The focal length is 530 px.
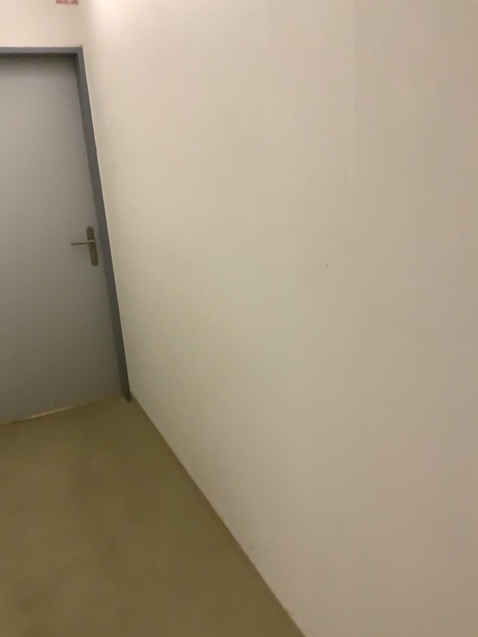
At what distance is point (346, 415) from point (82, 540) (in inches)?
58.0

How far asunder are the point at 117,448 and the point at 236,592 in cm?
118

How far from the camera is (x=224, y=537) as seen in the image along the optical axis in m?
2.07

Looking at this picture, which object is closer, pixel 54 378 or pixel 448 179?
pixel 448 179

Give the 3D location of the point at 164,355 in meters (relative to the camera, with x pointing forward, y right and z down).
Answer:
(2.43, -0.34, 0.20)

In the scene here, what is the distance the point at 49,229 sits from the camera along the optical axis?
3.02 meters

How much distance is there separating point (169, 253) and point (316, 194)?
1065 millimetres

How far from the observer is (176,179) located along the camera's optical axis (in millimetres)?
1878

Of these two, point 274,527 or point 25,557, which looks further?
point 25,557

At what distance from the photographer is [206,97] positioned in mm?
1536

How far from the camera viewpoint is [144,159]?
217cm

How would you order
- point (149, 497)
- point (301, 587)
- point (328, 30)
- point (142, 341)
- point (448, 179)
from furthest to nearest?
point (142, 341) > point (149, 497) > point (301, 587) > point (328, 30) > point (448, 179)

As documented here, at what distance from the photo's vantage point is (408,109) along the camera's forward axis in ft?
2.79

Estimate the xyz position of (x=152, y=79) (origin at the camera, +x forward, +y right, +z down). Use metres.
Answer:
(1.92, -0.31, -0.84)

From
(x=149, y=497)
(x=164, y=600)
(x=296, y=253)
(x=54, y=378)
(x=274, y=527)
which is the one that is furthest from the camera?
(x=54, y=378)

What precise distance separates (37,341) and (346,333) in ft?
8.06

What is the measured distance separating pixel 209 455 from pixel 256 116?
132cm

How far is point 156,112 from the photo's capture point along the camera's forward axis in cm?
193

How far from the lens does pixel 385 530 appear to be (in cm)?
111

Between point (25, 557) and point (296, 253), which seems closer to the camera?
point (296, 253)

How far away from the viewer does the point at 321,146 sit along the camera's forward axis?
1.08 m

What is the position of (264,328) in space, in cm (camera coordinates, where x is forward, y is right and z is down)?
(146, 7, 5)

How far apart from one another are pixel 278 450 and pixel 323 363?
1.35 ft
